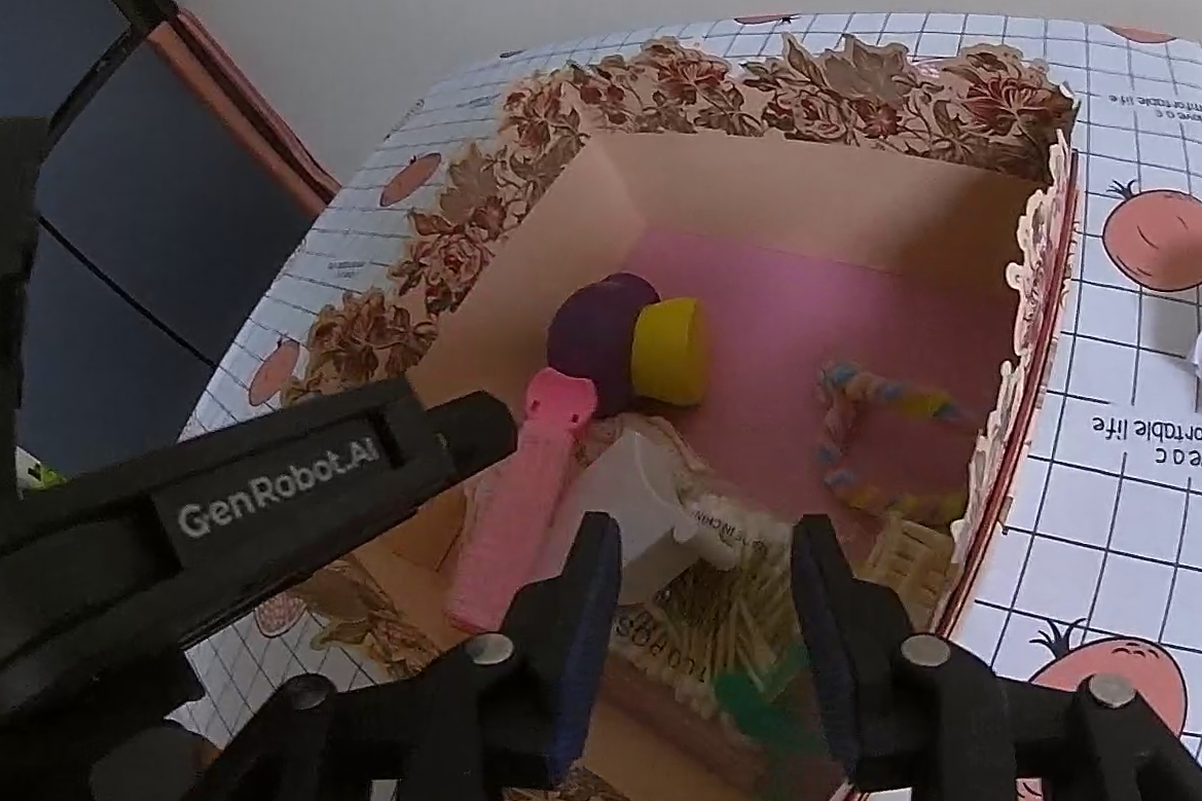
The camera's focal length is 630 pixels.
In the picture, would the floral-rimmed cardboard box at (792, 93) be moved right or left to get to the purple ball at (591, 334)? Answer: left
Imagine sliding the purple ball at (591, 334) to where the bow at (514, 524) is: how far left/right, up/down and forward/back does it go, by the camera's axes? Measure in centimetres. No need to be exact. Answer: 2 centimetres left, 7 centimetres down and 3 centimetres back
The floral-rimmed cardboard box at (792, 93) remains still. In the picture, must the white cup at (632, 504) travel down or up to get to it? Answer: up
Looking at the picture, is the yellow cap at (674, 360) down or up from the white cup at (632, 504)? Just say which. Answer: up
